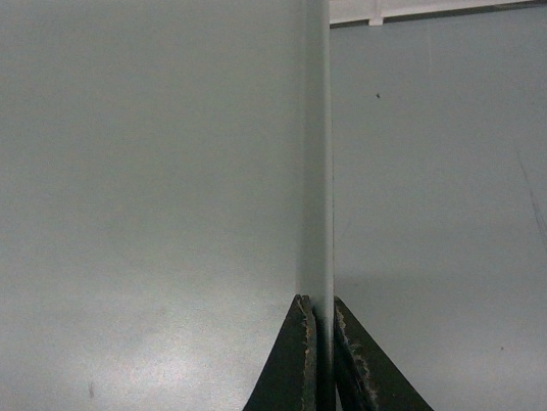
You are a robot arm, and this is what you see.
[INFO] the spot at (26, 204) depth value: 13.2 cm
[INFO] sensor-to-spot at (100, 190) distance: 13.1 cm
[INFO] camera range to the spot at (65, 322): 11.4 cm
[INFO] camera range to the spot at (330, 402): 8.2 cm
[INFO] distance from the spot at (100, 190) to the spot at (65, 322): 4.2 cm
